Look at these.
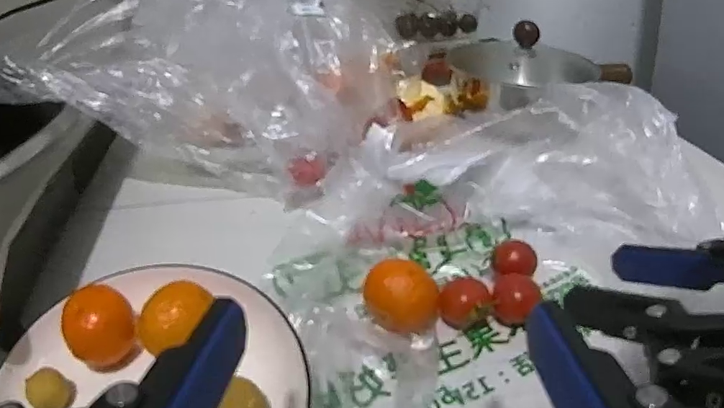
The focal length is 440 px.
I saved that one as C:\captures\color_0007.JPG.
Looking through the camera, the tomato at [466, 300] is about 22.2 centimeters away.
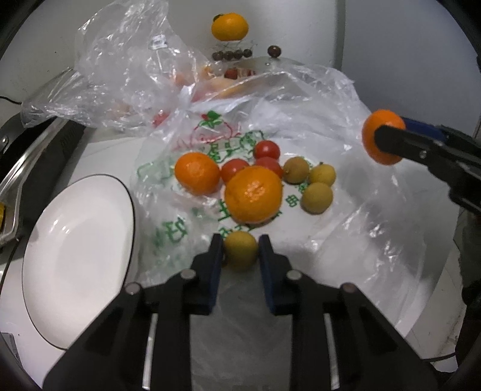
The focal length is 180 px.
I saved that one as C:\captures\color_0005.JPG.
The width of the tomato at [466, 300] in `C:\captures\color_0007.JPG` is 2.9 centimeters.
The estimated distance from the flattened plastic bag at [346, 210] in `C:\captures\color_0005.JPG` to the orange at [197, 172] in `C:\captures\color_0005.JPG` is 13.7 centimeters.
